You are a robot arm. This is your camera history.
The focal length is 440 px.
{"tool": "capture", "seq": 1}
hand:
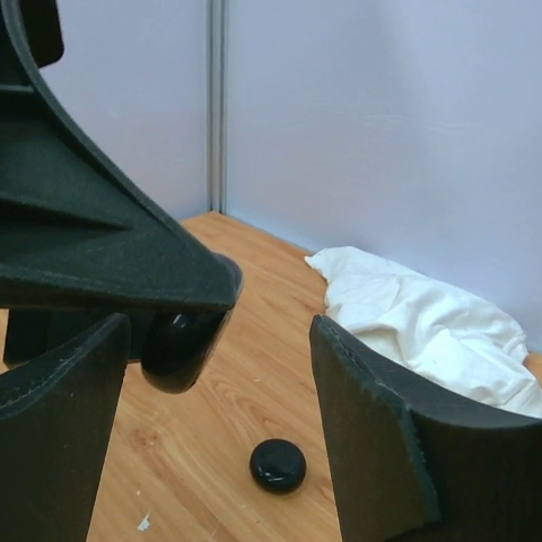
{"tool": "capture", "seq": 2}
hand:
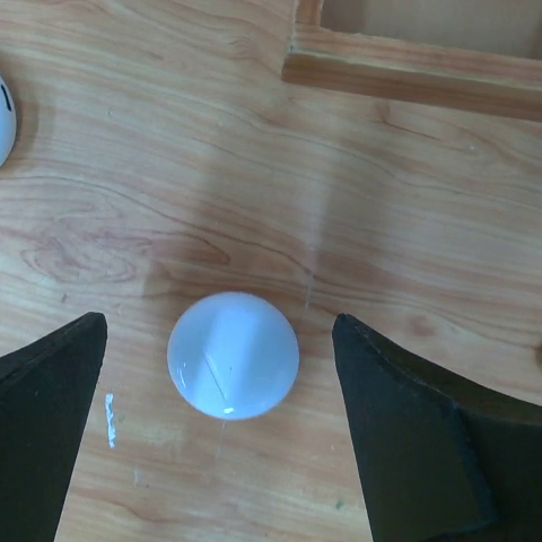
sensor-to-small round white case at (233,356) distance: 158 mm.
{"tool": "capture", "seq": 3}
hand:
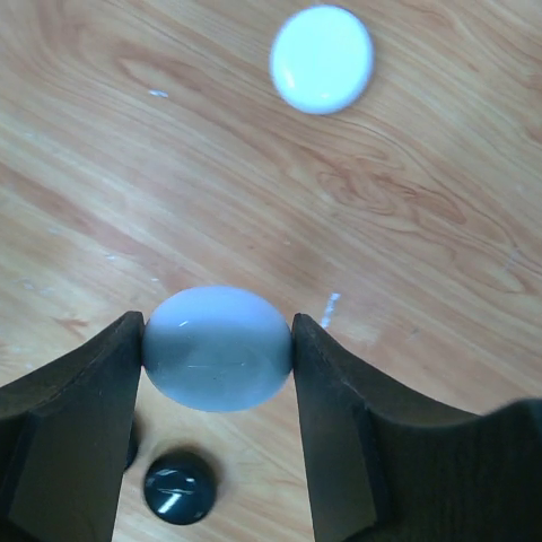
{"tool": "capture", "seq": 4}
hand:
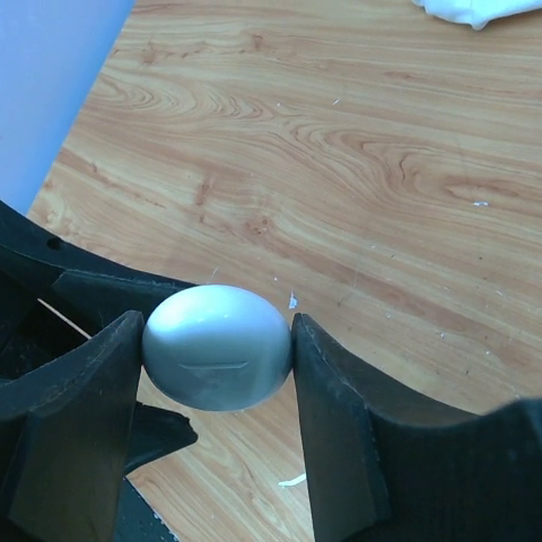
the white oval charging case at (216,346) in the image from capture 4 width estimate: 45 mm.
